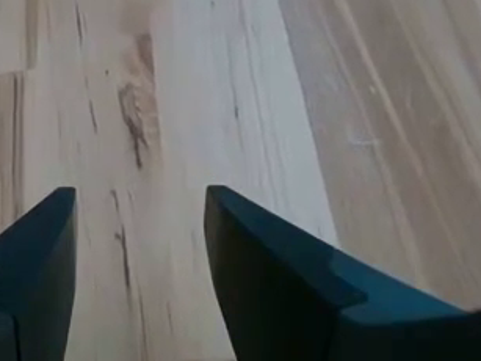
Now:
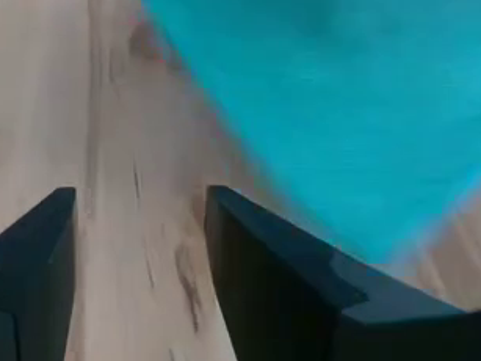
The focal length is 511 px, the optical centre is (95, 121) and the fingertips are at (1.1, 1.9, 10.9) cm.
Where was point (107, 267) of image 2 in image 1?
[48, 112]
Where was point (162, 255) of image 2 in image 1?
[105, 95]
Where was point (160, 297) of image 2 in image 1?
[103, 138]
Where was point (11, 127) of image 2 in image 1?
out of view
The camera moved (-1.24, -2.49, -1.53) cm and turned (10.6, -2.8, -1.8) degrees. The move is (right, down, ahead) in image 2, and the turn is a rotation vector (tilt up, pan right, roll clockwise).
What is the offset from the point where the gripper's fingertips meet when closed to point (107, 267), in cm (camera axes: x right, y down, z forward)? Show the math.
Match in image 1: (48, 112)
Lens distortion: small
Without the rotation = (48, 112) rotated by (-10.6, 2.8, 1.8) degrees = (71, 206)
Disparity in y = 206 − 267 = -61 px
Pixels from centre = 206 − 121 = 85 px
Depth = (focal length × move down − pixels from centre × move ahead) / disparity = (511 × (-2.49) − 85 × (-1.53)) / (-61) = (-1272.39 − (-130.05)) / (-61) = -1142.34 / (-61) = 18.7 cm
Right of the camera = (x − centre x) × depth / focal length = (107 − 95) × 18.7 / 511 = 0.4 cm
Down from the camera = (y − centre y) × depth / focal length = (267 − 121) × 18.7 / 511 = 5.3 cm
From the fingertips = (right, down, depth) − fingertips = (0.4, 5.3, 18.7) − (1.1, 1.9, 10.9) = (-0.7, 3.4, 7.8) cm
Is that point where the fingertips would close? no
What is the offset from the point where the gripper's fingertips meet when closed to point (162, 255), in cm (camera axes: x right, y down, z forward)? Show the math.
Match in image 1: (105, 95)
Lens distortion: small
Without the rotation = (105, 95) rotated by (-10.6, 2.8, 1.8) degrees = (130, 191)
Disparity in y = 191 − 255 = -64 px
Pixels from centre = 191 − 121 = 70 px
Depth = (focal length × move down − pixels from centre × move ahead) / disparity = (511 × (-2.49) − 70 × (-1.53)) / (-64) = (-1272.39 − (-107.1)) / (-64) = -1165.29 / (-64) = 18.2 cm
Right of the camera = (x − centre x) × depth / focal length = (162 − 95) × 18.2 / 511 = 2.4 cm
Down from the camera = (y − centre y) × depth / focal length = (255 − 121) × 18.2 / 511 = 4.8 cm
From the fingertips = (right, down, depth) − fingertips = (2.4, 4.8, 18.2) − (1.1, 1.9, 10.9) = (1.3, 2.9, 7.3) cm
Is that point where the fingertips would close? no
